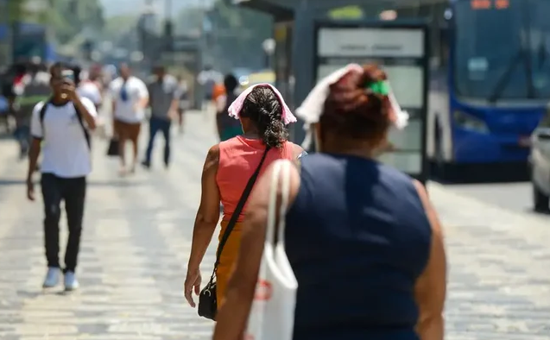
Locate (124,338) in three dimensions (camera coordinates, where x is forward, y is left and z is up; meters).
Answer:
(10.20, 0.90, -1.01)

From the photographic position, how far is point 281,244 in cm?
422

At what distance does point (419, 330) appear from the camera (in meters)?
4.40

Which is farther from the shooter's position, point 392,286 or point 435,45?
point 435,45

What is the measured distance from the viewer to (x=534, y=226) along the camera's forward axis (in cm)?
1824

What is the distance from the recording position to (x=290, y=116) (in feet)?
22.5

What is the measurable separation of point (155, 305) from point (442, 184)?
1565 centimetres

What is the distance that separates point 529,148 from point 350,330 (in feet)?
77.0

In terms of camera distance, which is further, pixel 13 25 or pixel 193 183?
pixel 13 25

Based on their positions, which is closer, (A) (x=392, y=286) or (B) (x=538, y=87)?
(A) (x=392, y=286)

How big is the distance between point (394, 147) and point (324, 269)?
28.0 inches

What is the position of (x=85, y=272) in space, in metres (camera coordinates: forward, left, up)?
(13.74, 1.53, -0.82)

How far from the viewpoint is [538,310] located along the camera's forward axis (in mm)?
11580

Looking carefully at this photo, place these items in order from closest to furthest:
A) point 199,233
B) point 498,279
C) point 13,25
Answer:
point 199,233 → point 498,279 → point 13,25

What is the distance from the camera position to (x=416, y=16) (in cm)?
3158

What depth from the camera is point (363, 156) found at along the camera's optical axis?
4.35m

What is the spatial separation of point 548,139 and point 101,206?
214 inches

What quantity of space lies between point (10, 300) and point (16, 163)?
18.3m

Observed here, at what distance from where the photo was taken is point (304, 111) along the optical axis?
441 cm

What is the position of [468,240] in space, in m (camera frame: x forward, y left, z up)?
(16.61, -1.87, -0.68)

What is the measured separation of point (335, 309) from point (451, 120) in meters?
23.3

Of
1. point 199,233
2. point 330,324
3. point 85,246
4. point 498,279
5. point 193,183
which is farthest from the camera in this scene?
point 193,183

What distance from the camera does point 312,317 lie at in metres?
4.27
